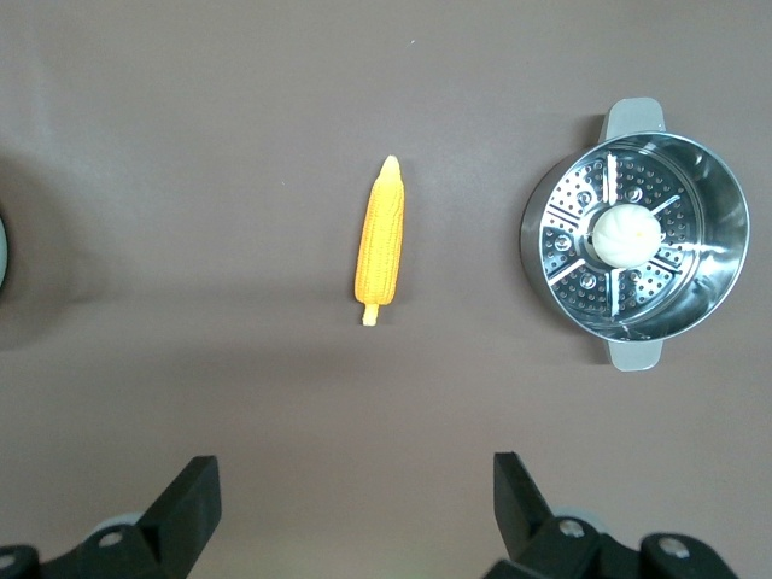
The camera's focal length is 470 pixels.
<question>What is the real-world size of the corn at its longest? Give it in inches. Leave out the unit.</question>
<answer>8.1</answer>
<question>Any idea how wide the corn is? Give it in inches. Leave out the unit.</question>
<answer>1.9</answer>
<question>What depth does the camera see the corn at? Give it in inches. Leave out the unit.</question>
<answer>21.6</answer>
